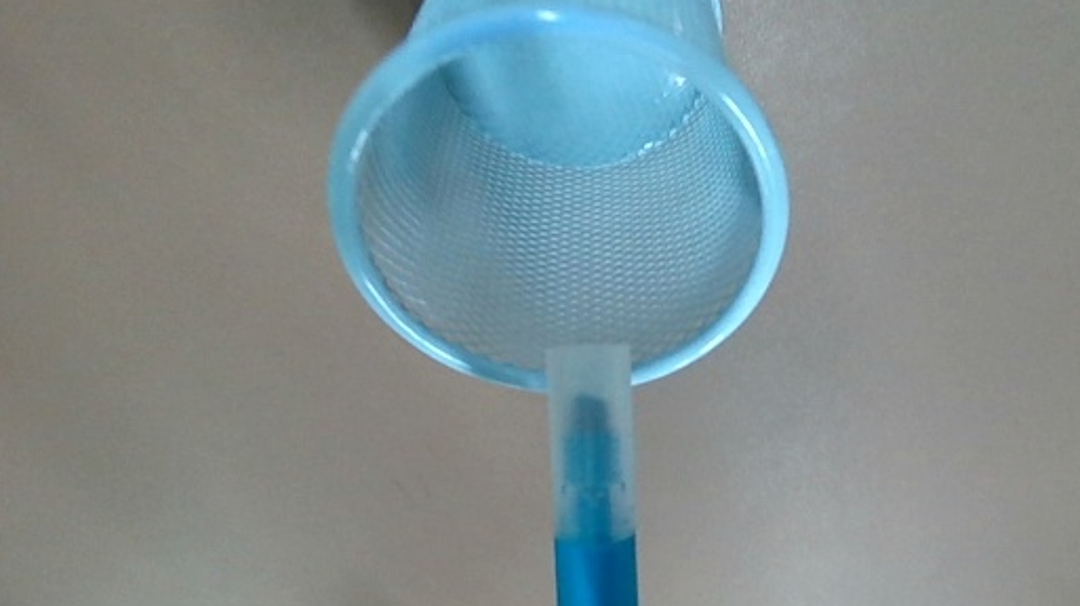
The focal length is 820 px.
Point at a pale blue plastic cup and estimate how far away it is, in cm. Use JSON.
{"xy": [556, 171], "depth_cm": 24.2}
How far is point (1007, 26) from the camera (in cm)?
23.2
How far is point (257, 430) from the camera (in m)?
0.33
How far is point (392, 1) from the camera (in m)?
0.22
